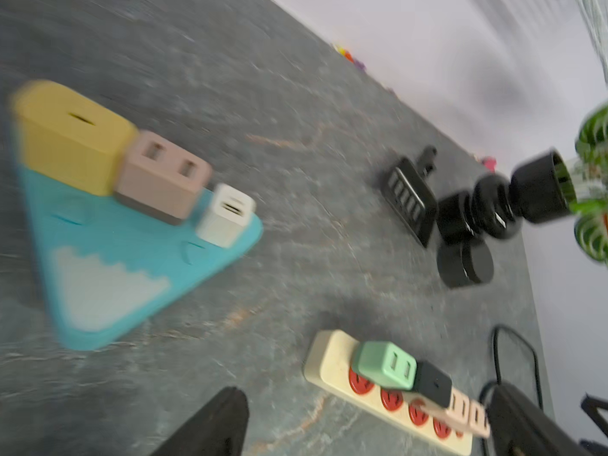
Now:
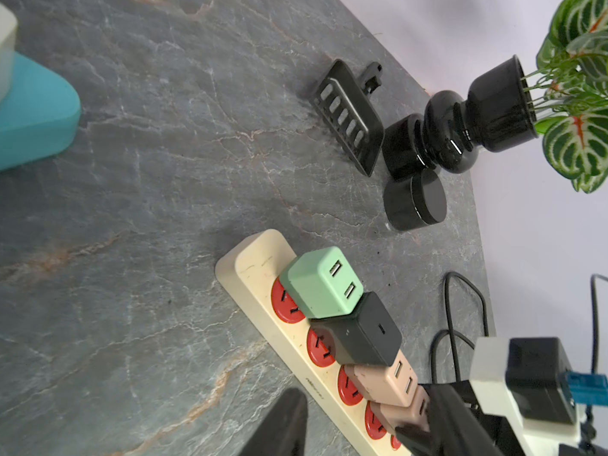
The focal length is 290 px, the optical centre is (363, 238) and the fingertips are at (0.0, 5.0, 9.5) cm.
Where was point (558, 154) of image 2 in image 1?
[588, 240]
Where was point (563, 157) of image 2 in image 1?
[592, 243]
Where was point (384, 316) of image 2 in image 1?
[437, 374]
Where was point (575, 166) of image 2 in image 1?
[602, 252]
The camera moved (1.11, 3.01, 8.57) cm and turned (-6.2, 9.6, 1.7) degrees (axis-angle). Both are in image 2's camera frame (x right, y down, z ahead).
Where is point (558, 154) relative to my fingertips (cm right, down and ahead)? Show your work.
In image 1: (588, 240)
Lens distortion: small, but non-square pixels can throw off triangulation
Depth ≈ 25.7 cm
Right of the camera ≈ 17.3 cm
Down from the camera ≈ -6.9 cm
Offset = (right, down, depth) - fingertips = (17.3, -6.9, 25.7) - (0.0, 5.0, 9.5) = (17.3, -11.9, 16.2) cm
Between the fingers? no
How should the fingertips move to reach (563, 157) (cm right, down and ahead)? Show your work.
In image 1: (592, 243)
Lens distortion: small, but non-square pixels can throw off triangulation
Depth ≈ 25.4 cm
Right of the camera ≈ 17.6 cm
Down from the camera ≈ -6.7 cm
Offset = (right, down, depth) - fingertips = (17.6, -6.7, 25.4) - (0.0, 5.0, 9.5) = (17.6, -11.7, 15.9) cm
Between the fingers? no
